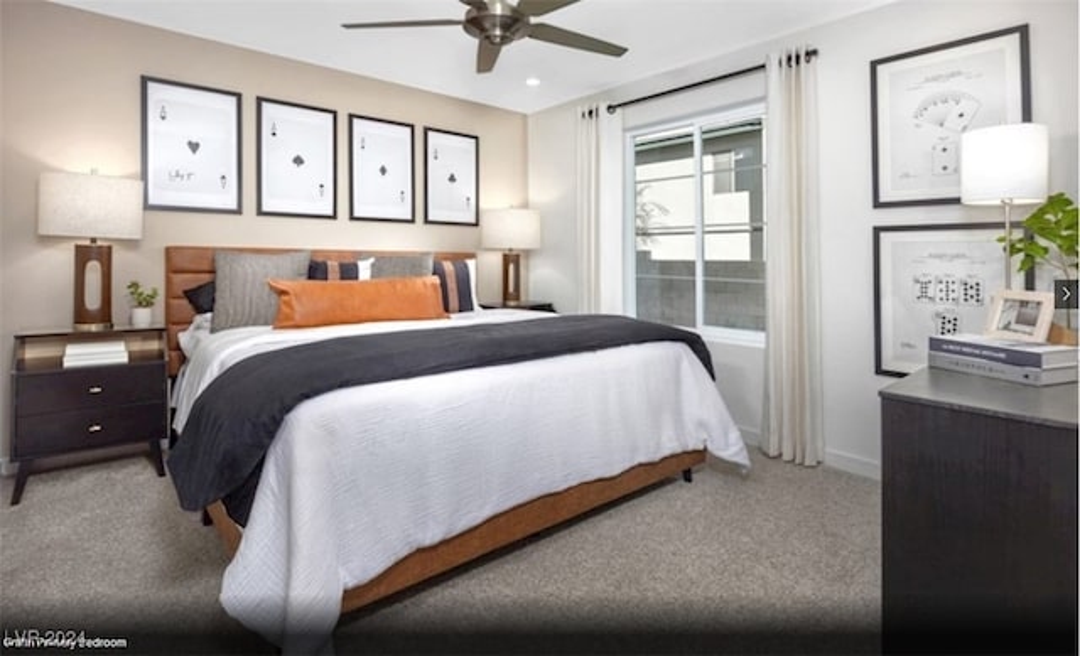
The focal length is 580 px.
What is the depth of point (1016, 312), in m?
1.659
